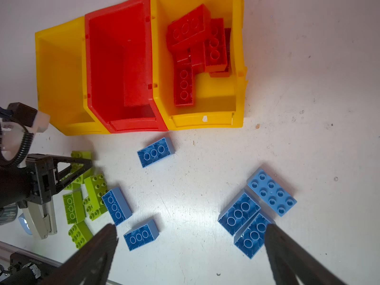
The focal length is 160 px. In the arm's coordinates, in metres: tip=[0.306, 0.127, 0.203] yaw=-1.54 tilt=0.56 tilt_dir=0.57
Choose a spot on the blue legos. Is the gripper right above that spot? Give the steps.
Blue legos: pixel (238, 213)
Where the gripper would land: (221, 173)
Gap right in the picture ≈ 0.027 m
Gap up in the picture ≈ -0.056 m
Picture right, in the arm's axes = (cos(yaw), sin(yaw)) = (cos(-1.54), sin(-1.54)) = (0.031, -1.000)
Picture up, in the arm's axes = (-sin(yaw), cos(yaw)) = (1.000, 0.031)
Move = gap right · picture right + gap up · picture up = 0.027 · (0.031, -1.000) + (-0.056) · (1.000, 0.031) = (-0.055, -0.029) m
Target = tip + move = (0.306, 0.127) + (-0.055, -0.029) = (0.251, 0.098) m
Length of the move = √((-0.055)² + (-0.029)²) = 0.062 m
Lined up (within 0.02 m)? 0.062 ≥ 0.02, so no
